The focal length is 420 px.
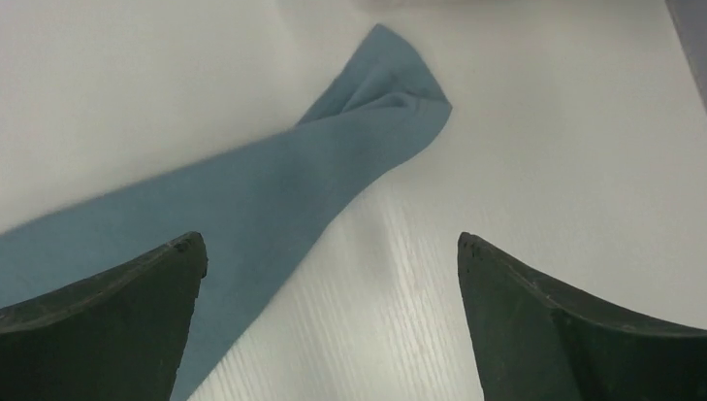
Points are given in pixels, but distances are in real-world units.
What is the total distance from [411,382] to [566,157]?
18.8 cm

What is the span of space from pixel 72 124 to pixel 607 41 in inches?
15.14

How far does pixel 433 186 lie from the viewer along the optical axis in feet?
0.947

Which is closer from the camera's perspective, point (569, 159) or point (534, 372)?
point (534, 372)

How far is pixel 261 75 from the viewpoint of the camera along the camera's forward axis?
0.288m

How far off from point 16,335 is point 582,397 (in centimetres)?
9.2

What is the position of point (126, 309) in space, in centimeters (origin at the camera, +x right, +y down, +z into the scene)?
(-5.3, 2.5, 9.6)

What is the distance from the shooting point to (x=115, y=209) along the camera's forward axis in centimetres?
27.7

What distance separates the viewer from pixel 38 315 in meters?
0.075

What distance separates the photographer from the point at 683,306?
11.55 inches

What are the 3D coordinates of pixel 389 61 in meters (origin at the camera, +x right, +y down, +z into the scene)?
(0.025, -0.097, 0.290)

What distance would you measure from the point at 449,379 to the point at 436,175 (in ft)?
0.451

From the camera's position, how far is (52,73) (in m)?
0.280

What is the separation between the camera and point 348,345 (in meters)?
0.279

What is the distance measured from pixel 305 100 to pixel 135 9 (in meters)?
0.138

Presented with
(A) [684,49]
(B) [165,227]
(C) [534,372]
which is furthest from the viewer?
(A) [684,49]

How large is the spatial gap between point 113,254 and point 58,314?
22.5cm

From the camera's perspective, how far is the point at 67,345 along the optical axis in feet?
0.248

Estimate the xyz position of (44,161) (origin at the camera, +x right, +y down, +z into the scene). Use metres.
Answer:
(-0.212, -0.027, 0.276)

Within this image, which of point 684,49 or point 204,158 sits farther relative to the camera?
point 684,49

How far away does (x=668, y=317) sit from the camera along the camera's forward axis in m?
0.292

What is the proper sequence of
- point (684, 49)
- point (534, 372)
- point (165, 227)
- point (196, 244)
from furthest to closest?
point (684, 49) → point (165, 227) → point (196, 244) → point (534, 372)
